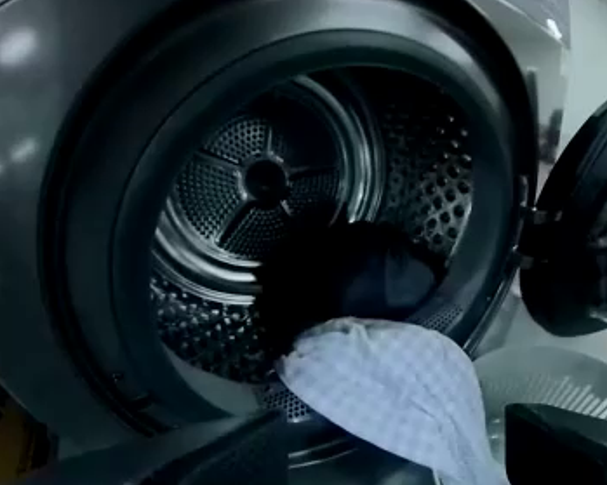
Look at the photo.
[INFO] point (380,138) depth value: 605 millimetres
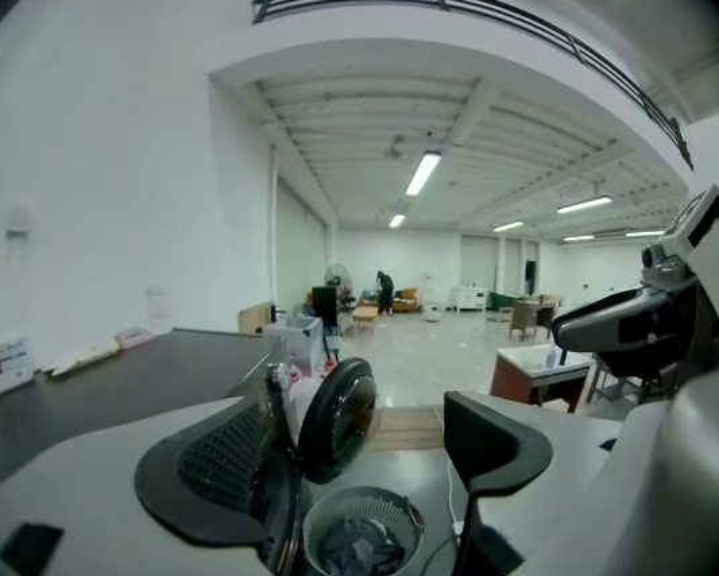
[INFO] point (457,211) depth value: 4563 millimetres
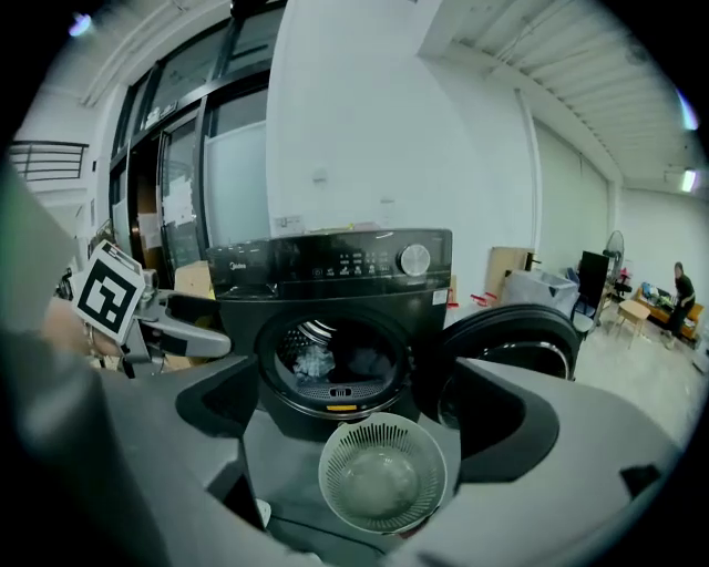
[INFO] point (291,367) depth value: 634 millimetres
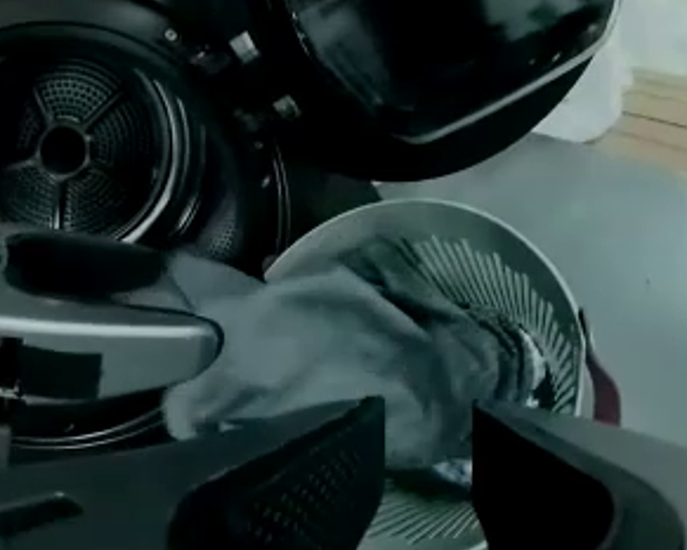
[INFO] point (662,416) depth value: 335 millimetres
